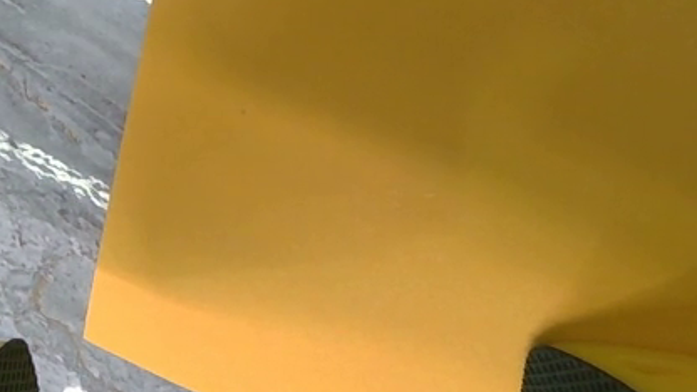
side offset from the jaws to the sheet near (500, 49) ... 2.2 centimeters to the right.
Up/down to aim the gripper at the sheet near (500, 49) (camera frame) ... Up.
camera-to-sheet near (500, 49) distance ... 7.1 centimeters.
